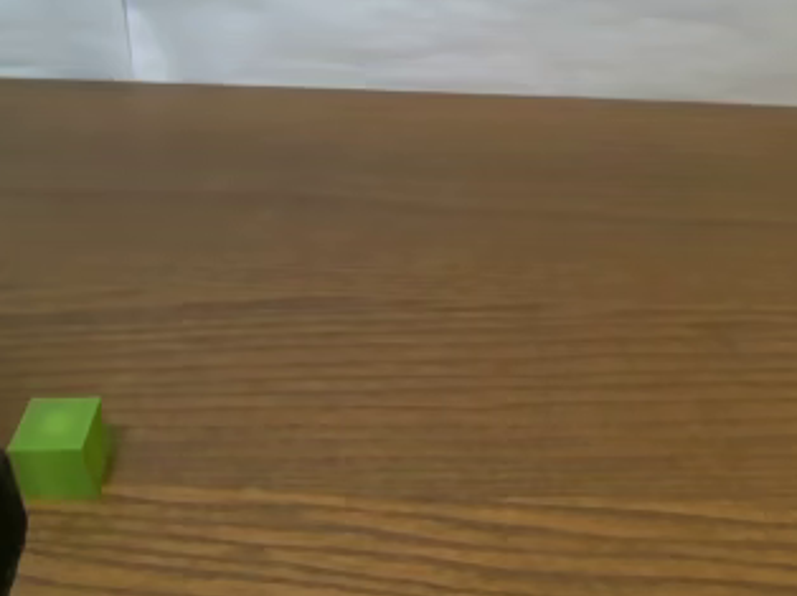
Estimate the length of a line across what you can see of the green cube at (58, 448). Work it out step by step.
Physical size ≈ 3.6 cm
Endpoints: (58, 399), (58, 498)
Size in the image = 498 - 399 = 99 px
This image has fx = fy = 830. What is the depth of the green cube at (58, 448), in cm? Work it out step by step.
Depth = focal length * physical size / size in the image = 830 * 3.6 / 99 = 30.2 cm
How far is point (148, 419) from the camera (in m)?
0.340
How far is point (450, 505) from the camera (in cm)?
30.6
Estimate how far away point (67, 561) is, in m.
0.282
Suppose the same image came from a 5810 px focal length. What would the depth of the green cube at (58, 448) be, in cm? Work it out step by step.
Depth = focal length * physical size / size in the image = 5810 * 3.6 / 99 = 211.3 cm
